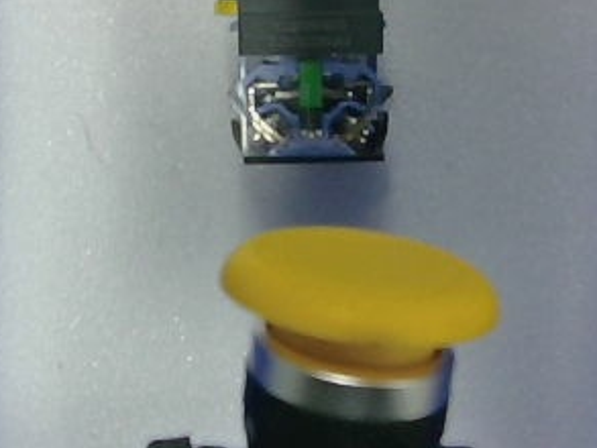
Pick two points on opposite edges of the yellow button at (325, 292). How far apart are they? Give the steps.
Real span ≈ 4.1 cm
Edges: (222, 275), (497, 321)
Apparent span = √((497 - 222)² + (321 - 275)²) = 279 px
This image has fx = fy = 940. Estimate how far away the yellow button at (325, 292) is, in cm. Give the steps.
Distance = focal length × real span / apparent span = 940 × 4.1 / 279 = 13.8 cm
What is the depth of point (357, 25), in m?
0.210
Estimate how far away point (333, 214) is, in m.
0.244
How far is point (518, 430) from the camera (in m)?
0.246
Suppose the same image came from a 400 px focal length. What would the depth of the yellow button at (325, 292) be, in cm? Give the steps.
Distance = focal length × real span / apparent span = 400 × 4.1 / 279 = 5.9 cm
